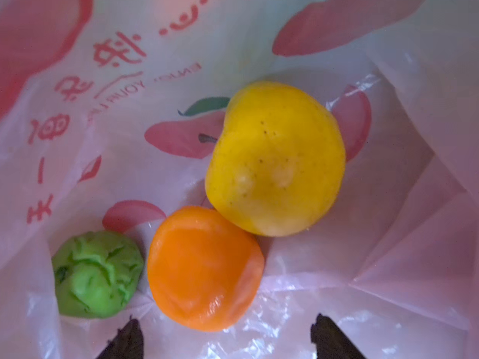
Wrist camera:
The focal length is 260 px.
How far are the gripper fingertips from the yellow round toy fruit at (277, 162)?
approx. 66 millimeters

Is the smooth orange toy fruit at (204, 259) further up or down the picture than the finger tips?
up

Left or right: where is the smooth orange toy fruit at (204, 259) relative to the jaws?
left

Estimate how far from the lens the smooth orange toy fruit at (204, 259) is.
approx. 147 millimeters

